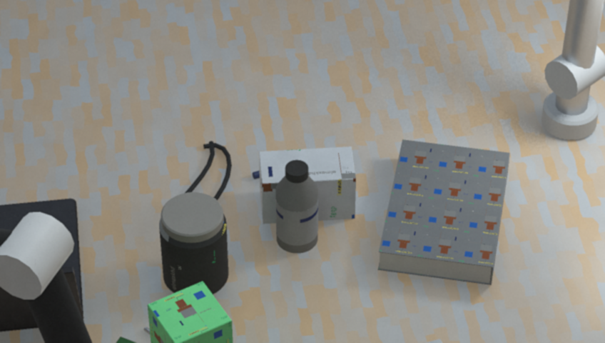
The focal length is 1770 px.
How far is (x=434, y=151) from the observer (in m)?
2.426

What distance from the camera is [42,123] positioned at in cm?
251.9

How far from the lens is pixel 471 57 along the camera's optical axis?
8.605ft

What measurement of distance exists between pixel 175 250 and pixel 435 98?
1.745ft

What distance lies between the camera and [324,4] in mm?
2714

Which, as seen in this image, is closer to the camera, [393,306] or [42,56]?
[393,306]

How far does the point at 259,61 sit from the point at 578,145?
19.19 inches

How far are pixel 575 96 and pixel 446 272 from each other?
32.8 cm

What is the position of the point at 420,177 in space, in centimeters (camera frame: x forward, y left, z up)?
(238.8, -16.0, -0.8)

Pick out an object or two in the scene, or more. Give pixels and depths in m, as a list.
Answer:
- box (322,171): 2.338 m
- jar (193,242): 2.202 m

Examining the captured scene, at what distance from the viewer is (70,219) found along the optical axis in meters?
2.364

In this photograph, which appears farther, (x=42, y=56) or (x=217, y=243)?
(x=42, y=56)

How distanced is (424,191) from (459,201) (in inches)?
1.93

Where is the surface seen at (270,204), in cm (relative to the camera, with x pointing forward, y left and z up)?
(234.8, 4.3, -4.4)

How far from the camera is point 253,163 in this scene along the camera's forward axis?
8.067 feet

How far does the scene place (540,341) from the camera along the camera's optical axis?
2.224 m

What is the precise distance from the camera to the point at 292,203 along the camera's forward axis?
7.452 ft

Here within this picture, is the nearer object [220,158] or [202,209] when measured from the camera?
[202,209]
